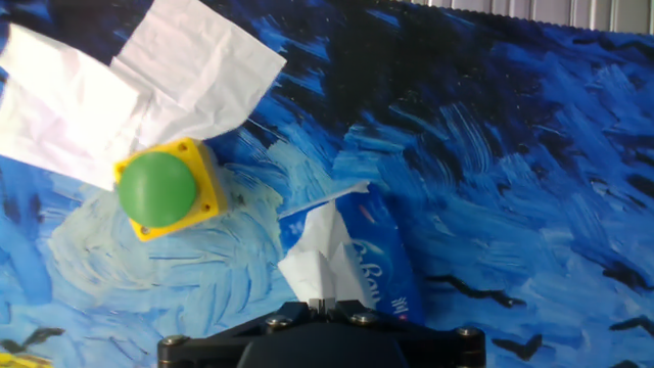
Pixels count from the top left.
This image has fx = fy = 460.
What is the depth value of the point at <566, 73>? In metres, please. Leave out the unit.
0.449
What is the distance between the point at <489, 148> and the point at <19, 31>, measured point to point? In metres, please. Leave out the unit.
0.470
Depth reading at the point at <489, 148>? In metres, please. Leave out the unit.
0.446
